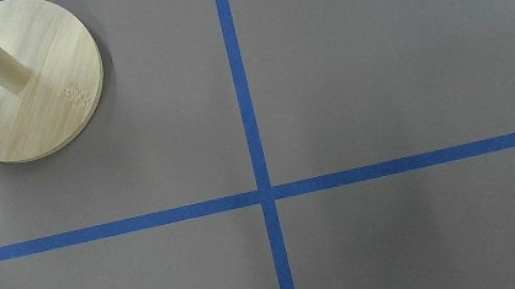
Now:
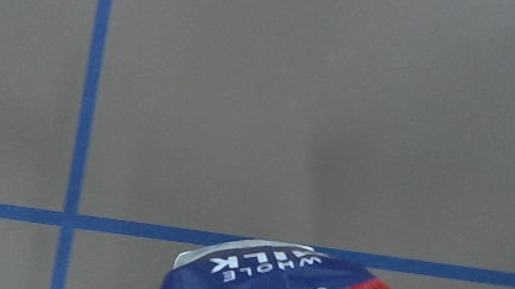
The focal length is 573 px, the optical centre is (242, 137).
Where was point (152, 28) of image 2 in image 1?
[272, 2]
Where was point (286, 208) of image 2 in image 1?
[458, 108]
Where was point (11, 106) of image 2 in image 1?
[175, 113]
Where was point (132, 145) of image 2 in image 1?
[296, 106]
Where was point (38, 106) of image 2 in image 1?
[199, 104]
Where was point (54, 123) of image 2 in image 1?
[219, 113]
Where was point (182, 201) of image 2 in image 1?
[362, 138]
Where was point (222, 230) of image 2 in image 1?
[410, 150]
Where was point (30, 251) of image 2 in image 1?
[242, 237]
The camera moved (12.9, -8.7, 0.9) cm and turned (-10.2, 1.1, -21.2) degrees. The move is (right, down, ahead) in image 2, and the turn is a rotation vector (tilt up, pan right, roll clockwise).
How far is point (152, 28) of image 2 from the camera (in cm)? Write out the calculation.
Match in image 1: (272, 2)
Lens distortion: small
Without the rotation = (272, 2) rotated by (10.2, -1.1, 21.2) degrees = (331, -89)
Shift in x = 331 − 152 = 179 px
Pixels from centre = 331 − 242 = 89 px
Depth = (focal length × move right − pixels from centre × move ahead) ÷ shift = (573 × 12.9 − 89 × 0.9) ÷ 179 = (7391.7 − 80.1) ÷ 179 = 7311.6 ÷ 179 = 40.8 cm
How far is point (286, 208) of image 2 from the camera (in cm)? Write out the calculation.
Match in image 1: (458, 108)
Lens distortion: small
Without the rotation = (458, 108) rotated by (10.2, -1.1, 21.2) degrees = (463, 86)
Shift in x = 463 − 286 = 177 px
Pixels from centre = 463 − 242 = 221 px
Depth = (focal length × move right − pixels from centre × move ahead) ÷ shift = (573 × 12.9 − 221 × 0.9) ÷ 177 = (7391.7 − 198.9) ÷ 177 = 7192.8 ÷ 177 = 40.6 cm
